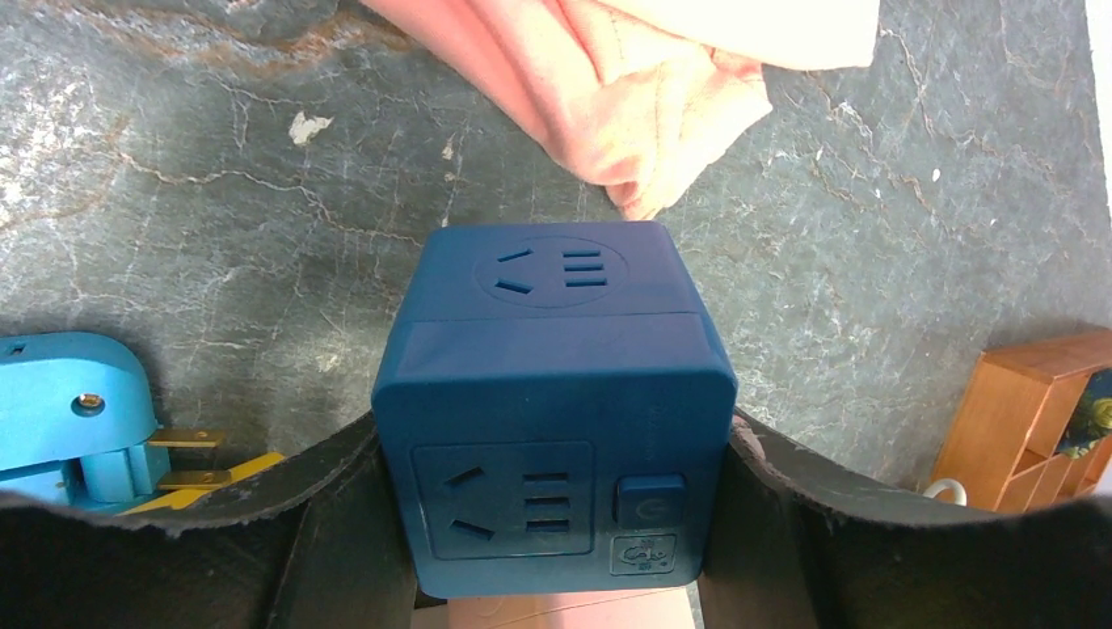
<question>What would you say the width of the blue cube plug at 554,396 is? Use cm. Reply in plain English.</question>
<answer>My estimate is 5.8 cm.</answer>
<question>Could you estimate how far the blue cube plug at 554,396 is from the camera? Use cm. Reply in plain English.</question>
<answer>Depth: 9.0 cm.</answer>
